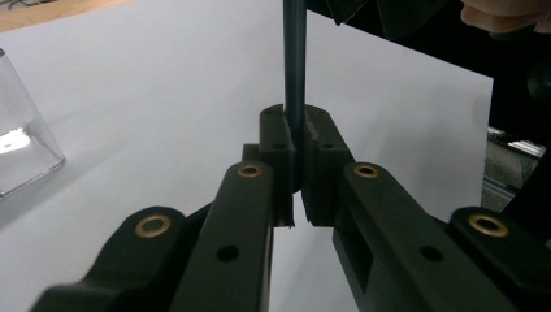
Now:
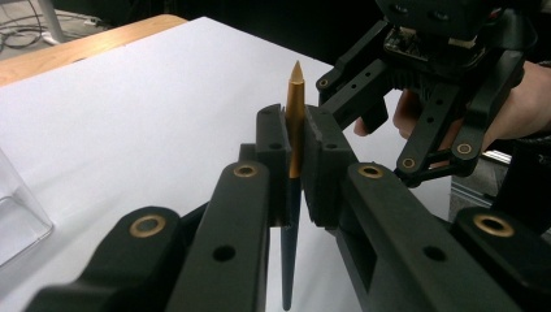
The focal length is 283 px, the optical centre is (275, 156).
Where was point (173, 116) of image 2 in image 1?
[190, 66]
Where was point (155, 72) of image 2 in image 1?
[173, 24]
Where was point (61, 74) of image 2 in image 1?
[78, 21]
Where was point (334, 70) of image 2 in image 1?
moved
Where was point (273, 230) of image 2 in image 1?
hidden
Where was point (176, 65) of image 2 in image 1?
[194, 20]
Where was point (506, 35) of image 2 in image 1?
out of view
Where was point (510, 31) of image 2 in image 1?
out of view
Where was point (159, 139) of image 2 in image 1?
[175, 87]
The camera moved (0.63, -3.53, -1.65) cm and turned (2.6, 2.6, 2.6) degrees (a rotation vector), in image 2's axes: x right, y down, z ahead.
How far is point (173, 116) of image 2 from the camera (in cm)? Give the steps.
Match in image 1: (190, 66)
Lens distortion: small
With the camera's turn undone = (190, 66) rotated by (-2.6, -2.6, -2.6) degrees = (173, 83)
Shift in y = 83 - 116 = -33 px
Pixels from centre = 83 - 156 = -73 px
Depth = (focal length * move down - pixels from centre * move ahead) / shift = (283 * (-3.53) - (-73) * (-1.65)) / (-33) = (-998.99 - 120.45) / (-33) = -1119.44 / (-33) = 33.9 cm
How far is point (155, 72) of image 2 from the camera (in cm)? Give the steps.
Match in image 1: (173, 24)
Lens distortion: small
With the camera's turn undone = (173, 24) rotated by (-2.6, -2.6, -2.6) degrees = (155, 42)
Shift in y = 42 - 72 = -30 px
Pixels from centre = 42 - 156 = -114 px
Depth = (focal length * move down - pixels from centre * move ahead) / shift = (283 * (-3.53) - (-114) * (-1.65)) / (-30) = (-998.99 - 188.1) / (-30) = -1187.09 / (-30) = 39.6 cm
